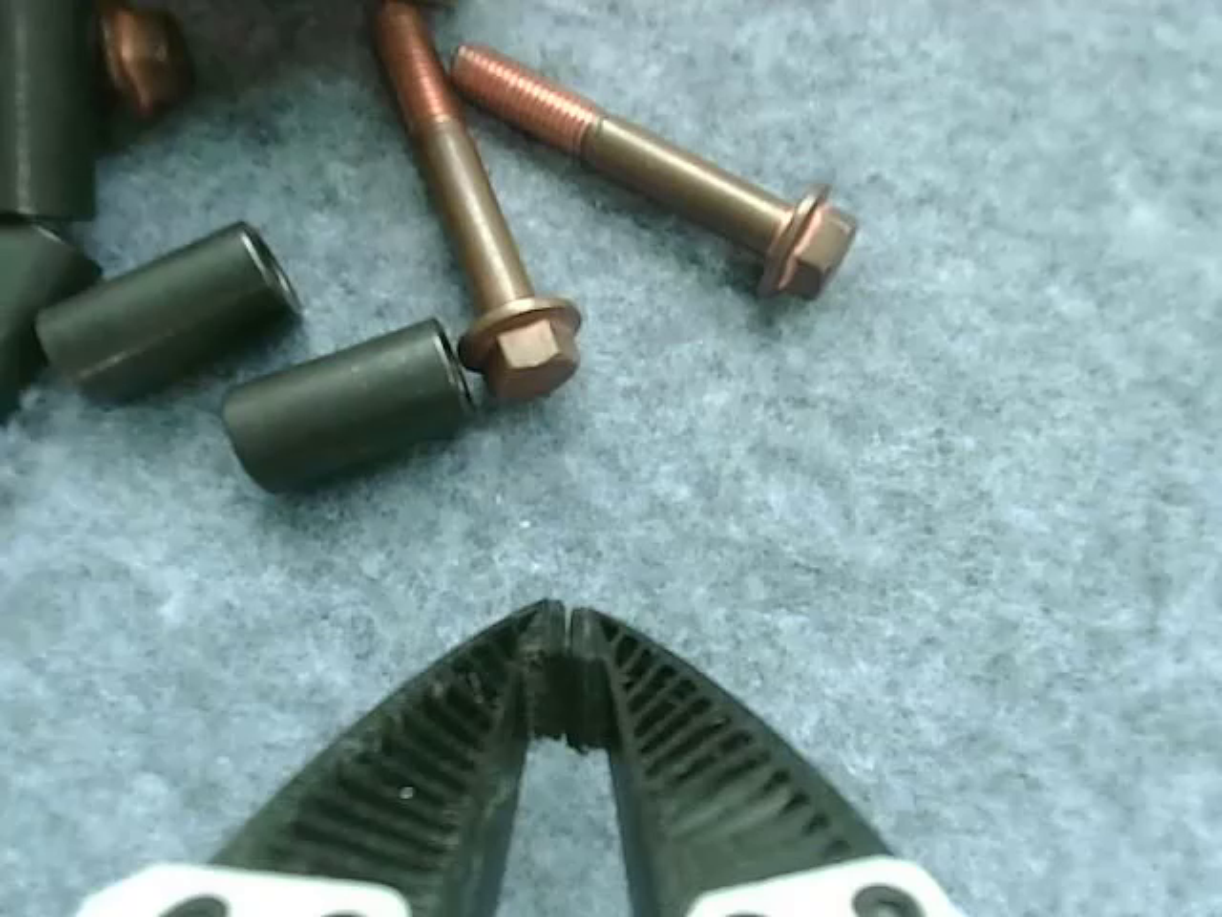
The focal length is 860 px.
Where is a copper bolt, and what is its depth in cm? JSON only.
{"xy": [146, 56], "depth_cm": 14.0}
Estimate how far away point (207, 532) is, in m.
0.139
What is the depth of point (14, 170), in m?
0.129
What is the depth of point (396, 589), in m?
0.138
